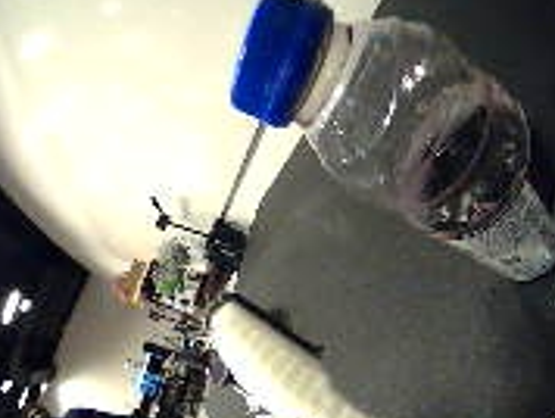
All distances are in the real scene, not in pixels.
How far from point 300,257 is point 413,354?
1.013ft

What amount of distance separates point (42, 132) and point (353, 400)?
5.925 feet

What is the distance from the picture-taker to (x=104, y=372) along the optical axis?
153.37 inches

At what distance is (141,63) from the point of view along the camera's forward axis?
0.669 m

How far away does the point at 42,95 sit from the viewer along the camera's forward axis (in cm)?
75.8

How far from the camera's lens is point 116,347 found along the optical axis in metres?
4.311

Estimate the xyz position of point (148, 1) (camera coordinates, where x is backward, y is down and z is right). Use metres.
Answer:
(-0.491, -0.618, -0.343)

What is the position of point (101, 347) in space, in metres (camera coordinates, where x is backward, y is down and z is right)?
(-4.149, 3.345, -3.904)

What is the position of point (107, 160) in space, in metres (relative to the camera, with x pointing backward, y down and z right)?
(-1.131, -0.278, -0.950)

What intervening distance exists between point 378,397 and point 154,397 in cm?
592.5

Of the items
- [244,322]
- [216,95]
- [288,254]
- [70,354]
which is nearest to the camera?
[244,322]

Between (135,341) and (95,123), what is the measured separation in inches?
222.34

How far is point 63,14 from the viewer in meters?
0.468

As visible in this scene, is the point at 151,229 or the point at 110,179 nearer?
the point at 110,179

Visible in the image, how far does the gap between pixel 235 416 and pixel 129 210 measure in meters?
1.614

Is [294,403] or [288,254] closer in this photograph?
[294,403]

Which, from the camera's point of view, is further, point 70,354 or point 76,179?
point 70,354

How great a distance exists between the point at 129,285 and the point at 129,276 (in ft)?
0.397

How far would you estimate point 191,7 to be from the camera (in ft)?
1.698

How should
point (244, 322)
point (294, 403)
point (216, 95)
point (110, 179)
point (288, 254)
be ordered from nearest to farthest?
point (294, 403), point (244, 322), point (288, 254), point (216, 95), point (110, 179)

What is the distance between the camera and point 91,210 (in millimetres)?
1735

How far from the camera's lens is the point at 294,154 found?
84.8 centimetres

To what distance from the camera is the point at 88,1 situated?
0.455 meters
